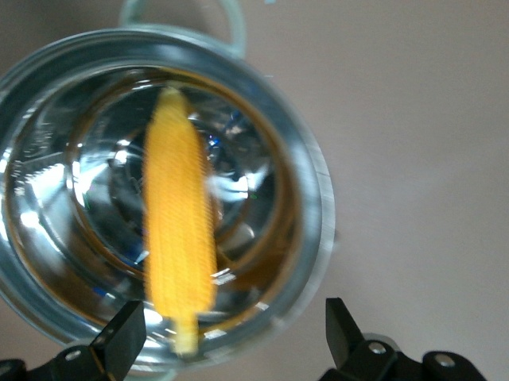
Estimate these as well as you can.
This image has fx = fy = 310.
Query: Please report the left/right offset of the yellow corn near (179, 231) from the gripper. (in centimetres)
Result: 4.7 to the left
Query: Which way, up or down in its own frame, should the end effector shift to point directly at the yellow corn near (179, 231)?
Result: up
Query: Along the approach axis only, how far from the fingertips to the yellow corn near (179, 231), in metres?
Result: 0.073
